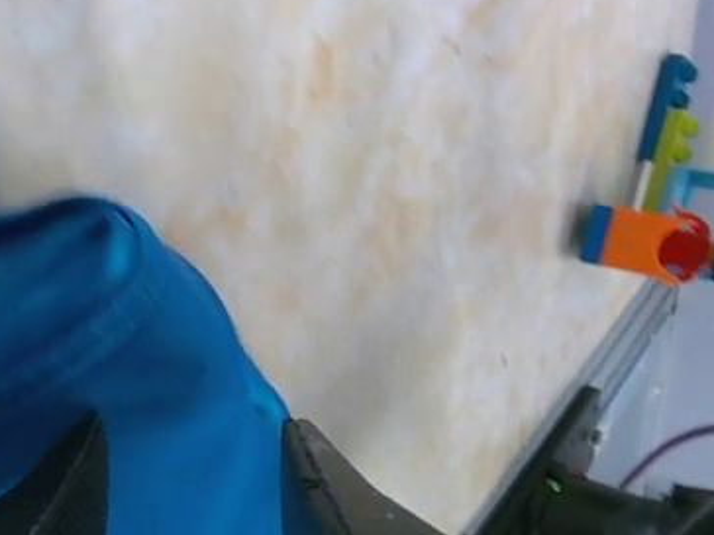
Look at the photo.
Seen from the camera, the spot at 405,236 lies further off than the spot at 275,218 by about 7.5 cm.
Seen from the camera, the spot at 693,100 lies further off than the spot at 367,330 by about 27.5 cm.
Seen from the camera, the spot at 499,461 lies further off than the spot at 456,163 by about 14.2 cm.
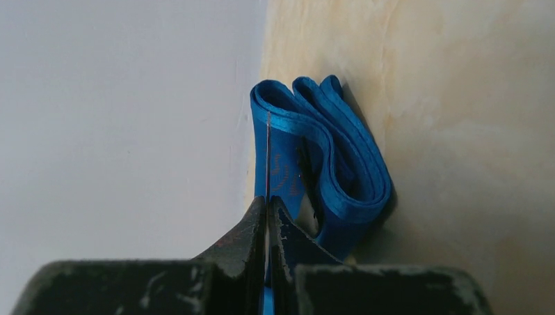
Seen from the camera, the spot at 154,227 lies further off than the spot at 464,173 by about 44.8 cm.
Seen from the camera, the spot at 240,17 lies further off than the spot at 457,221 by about 24.5 cm.
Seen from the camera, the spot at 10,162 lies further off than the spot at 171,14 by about 7.9 cm.
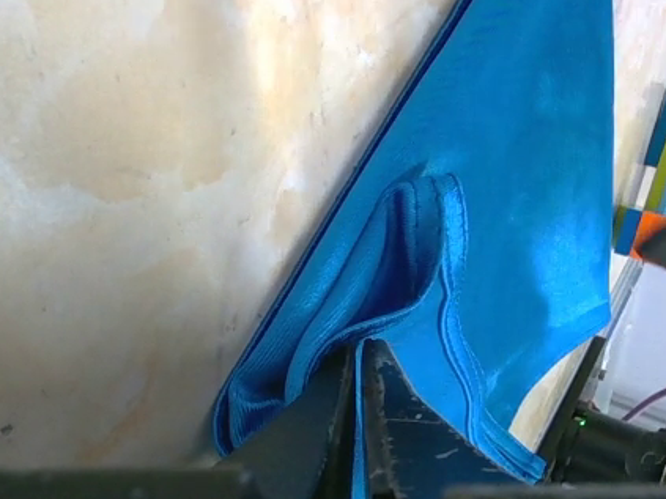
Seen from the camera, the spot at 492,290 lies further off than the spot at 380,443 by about 14.0 cm.
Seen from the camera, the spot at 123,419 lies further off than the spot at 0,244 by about 2.5 cm.
